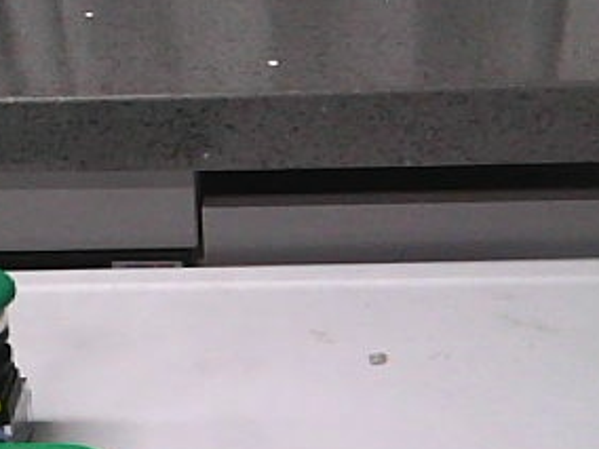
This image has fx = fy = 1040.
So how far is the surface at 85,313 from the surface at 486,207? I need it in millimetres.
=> 212 mm
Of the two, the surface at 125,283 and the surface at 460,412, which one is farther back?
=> the surface at 125,283
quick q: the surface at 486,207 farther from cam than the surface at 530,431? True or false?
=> true
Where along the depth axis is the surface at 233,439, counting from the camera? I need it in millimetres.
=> 415 mm
